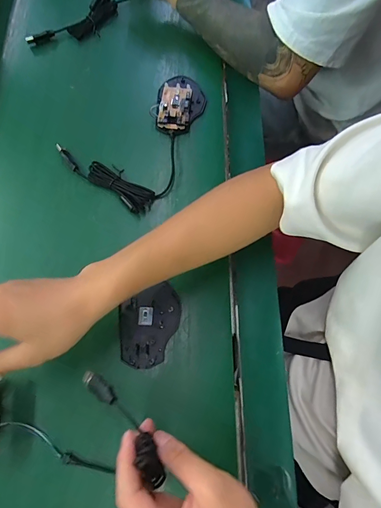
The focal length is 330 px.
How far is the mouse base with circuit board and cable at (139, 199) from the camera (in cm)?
49.0
